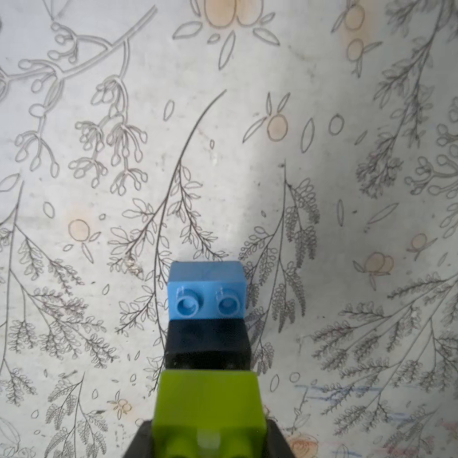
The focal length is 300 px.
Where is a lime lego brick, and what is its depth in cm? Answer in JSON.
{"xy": [208, 405], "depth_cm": 9.0}
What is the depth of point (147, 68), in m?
0.11
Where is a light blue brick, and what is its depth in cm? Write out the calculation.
Position in the image: (208, 295)
Endpoints: (167, 291), (246, 289)
Size in pixels = sqrt((246 - 167)^2 + (291 - 289)^2) = 79 px
Actual size ≈ 3.2 cm
Depth = focal length * actual size / size in pixels = 300 * 3.2 / 79 = 12.2 cm
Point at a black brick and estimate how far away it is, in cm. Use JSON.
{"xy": [208, 343], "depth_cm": 11.5}
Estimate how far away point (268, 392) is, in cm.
16.6
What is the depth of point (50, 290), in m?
0.14
